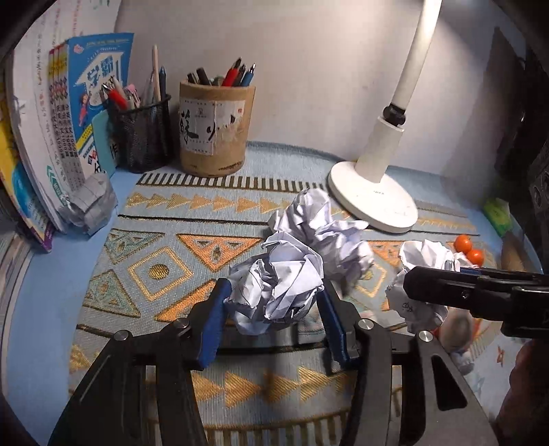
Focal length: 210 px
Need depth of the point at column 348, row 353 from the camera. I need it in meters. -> Looks like 0.060 m.
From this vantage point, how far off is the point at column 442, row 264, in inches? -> About 4.1 in from the camera.
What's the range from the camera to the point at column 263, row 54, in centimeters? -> It's about 22.6 cm away.
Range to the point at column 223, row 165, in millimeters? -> The point at column 223, row 165 sits about 261 mm away.
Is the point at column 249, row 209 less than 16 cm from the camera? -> No
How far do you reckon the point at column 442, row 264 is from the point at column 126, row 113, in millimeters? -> About 361 mm, straight-line.
